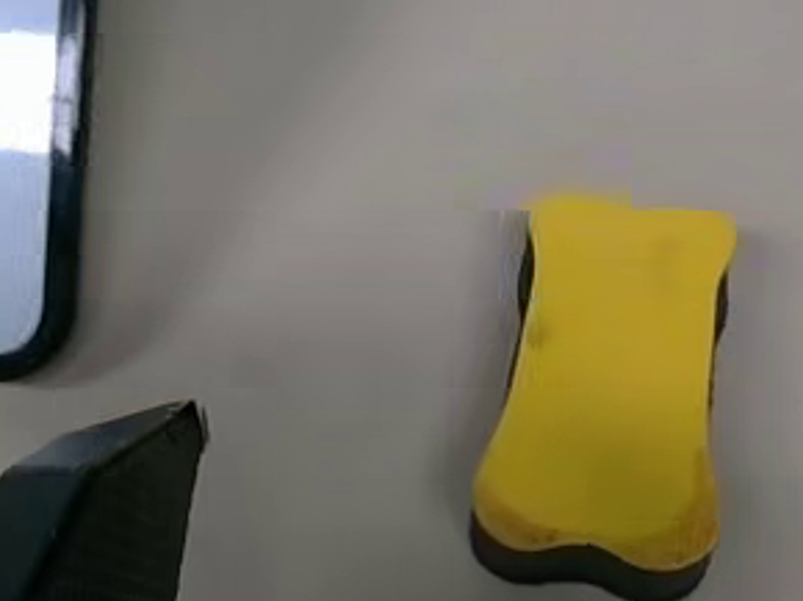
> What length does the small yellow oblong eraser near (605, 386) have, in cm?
6.7 centimetres.
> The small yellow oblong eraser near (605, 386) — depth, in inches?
7.2 inches.
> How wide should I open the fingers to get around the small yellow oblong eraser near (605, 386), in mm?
34 millimetres.
